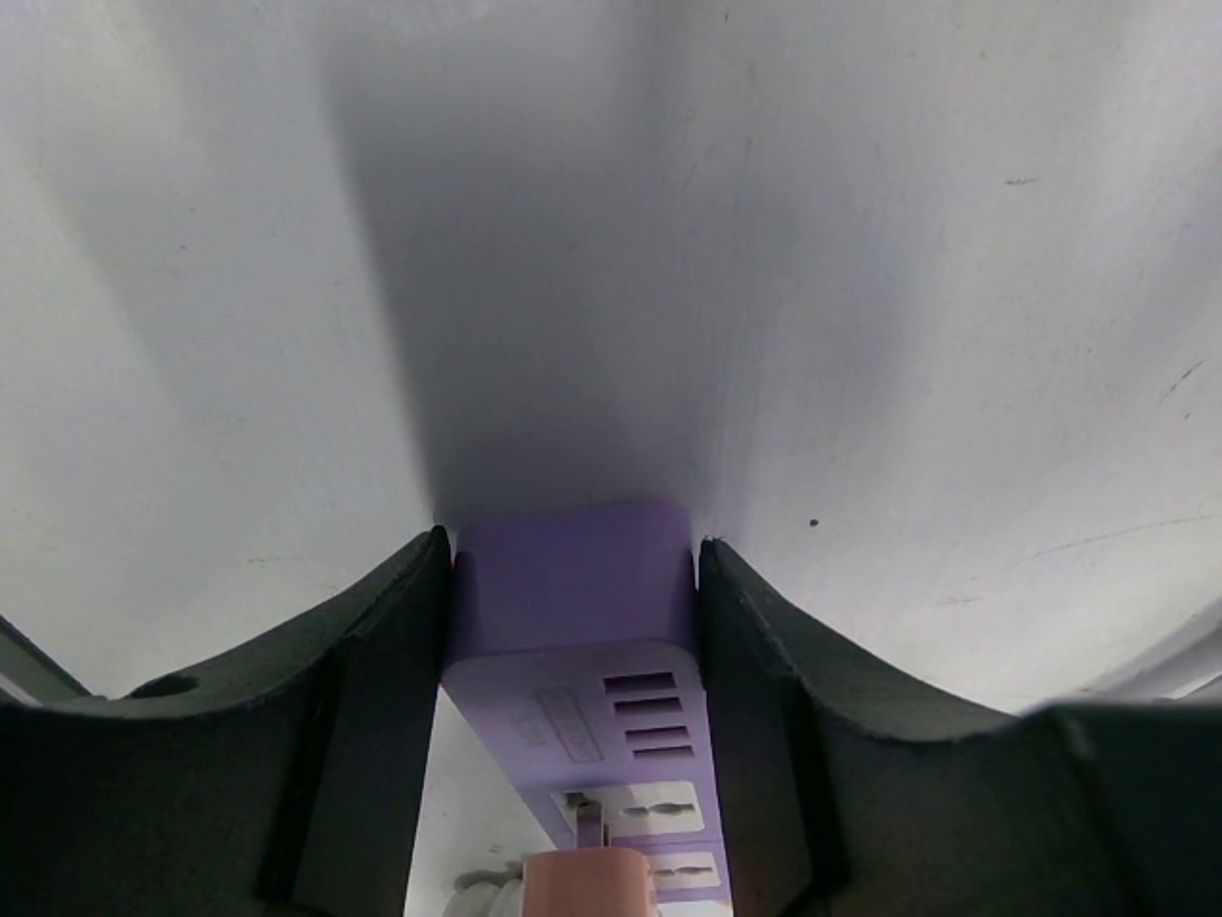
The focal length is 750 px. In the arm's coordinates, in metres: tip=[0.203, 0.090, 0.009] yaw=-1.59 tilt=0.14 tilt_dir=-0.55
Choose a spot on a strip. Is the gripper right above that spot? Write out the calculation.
Strip: at (573, 593)
Spot straight below the gripper: (578, 552)
Gap right in the image: about -0.001 m
Gap up in the image: about 0.008 m (measured in the arm's xy plane; from this camera angle, the point appears below the landing spot)
Image right, in the arm's axes = (cos(yaw), sin(yaw)) = (cos(-1.59), sin(-1.59)) = (-0.019, -1.000)
Image up, in the arm's axes = (-sin(yaw), cos(yaw)) = (1.000, -0.019)
Move = gap right * image right + gap up * image up = -0.001 * (-0.019, -1.000) + 0.008 * (1.000, -0.019) = (0.008, 0.001) m
Target = tip + move = (0.203, 0.090) + (0.008, 0.001) = (0.211, 0.091) m
Length of the move = sqrt(0.008^2 + 0.001^2) = 0.008 m
Lined up (within 0.02 m)? 0.008 < 0.02, so yes
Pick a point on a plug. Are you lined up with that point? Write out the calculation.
Plug: at (589, 885)
Spot straight below the gripper: (578, 552)
Gap right in the image: about -0.001 m
Gap up in the image: about -0.045 m
Image right, in the arm's axes = (cos(yaw), sin(yaw)) = (cos(-1.59), sin(-1.59)) = (-0.019, -1.000)
Image up, in the arm's axes = (-sin(yaw), cos(yaw)) = (1.000, -0.019)
Move = gap right * image right + gap up * image up = -0.001 * (-0.019, -1.000) + (-0.045) * (1.000, -0.019) = (-0.045, 0.002) m
Target = tip + move = (0.203, 0.090) + (-0.045, 0.002) = (0.158, 0.092) m
Length of the move = sqrt((-0.045)^2 + 0.002^2) = 0.045 m
Lined up (within 0.02 m)? 0.045 >= 0.02, so no
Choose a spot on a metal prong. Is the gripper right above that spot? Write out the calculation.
Metal prong: at (592, 824)
Spot straight below the gripper: (578, 552)
Gap right in the image: about 0.000 m
Gap up in the image: about -0.059 m
Image right, in the arm's axes = (cos(yaw), sin(yaw)) = (cos(-1.59), sin(-1.59)) = (-0.019, -1.000)
Image up, in the arm's axes = (-sin(yaw), cos(yaw)) = (1.000, -0.019)
Move = gap right * image right + gap up * image up = 0.000 * (-0.019, -1.000) + (-0.059) * (1.000, -0.019) = (-0.059, 0.001) m
Target = tip + move = (0.203, 0.090) + (-0.059, 0.001) = (0.144, 0.091) m
Length of the move = sqrt((-0.059)^2 + 0.001^2) = 0.059 m
Lined up (within 0.02 m)? 0.059 >= 0.02, so no
